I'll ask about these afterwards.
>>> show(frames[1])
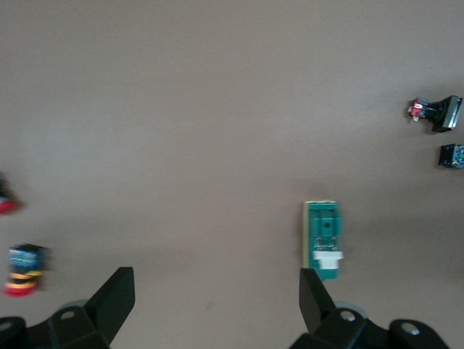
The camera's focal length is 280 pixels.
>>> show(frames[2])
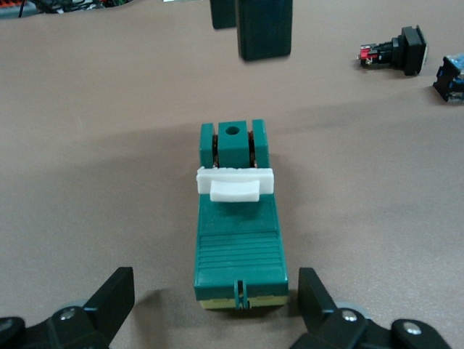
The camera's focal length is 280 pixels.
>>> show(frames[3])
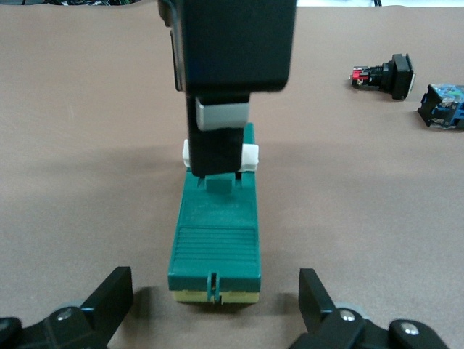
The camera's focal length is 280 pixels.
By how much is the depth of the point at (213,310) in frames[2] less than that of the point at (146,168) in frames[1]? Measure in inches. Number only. 12.0
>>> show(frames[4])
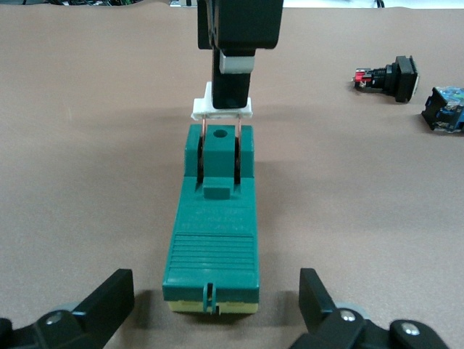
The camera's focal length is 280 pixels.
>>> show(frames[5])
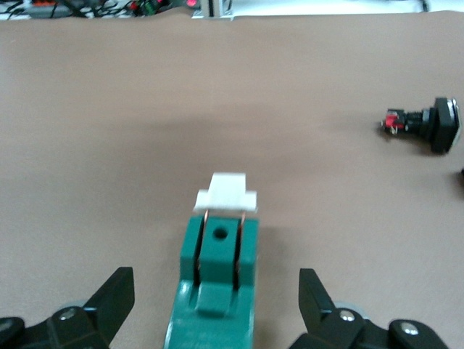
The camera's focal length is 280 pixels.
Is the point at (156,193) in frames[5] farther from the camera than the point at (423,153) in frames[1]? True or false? false
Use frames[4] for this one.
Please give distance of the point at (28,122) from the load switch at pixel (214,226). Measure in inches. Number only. 9.4
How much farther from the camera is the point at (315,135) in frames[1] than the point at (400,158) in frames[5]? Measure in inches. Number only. 7.1
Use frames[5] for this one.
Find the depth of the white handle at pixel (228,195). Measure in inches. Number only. 7.2
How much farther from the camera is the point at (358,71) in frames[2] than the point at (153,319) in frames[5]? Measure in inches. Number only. 5.5
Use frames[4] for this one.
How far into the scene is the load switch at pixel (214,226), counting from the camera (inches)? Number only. 5.7
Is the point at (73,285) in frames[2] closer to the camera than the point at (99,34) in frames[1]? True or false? true
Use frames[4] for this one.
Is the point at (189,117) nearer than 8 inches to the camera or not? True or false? false
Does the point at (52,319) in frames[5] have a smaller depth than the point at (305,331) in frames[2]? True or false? true
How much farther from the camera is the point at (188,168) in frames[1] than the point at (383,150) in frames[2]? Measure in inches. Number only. 9.1
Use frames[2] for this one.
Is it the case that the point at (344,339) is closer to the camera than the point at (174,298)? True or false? true
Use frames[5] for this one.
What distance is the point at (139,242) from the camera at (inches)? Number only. 8.4
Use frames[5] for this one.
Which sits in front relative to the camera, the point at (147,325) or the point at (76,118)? point at (147,325)
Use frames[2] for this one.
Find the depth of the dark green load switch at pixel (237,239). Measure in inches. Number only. 5.5
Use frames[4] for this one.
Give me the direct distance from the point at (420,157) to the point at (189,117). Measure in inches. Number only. 8.4
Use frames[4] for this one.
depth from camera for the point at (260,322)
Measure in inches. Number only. 5.5
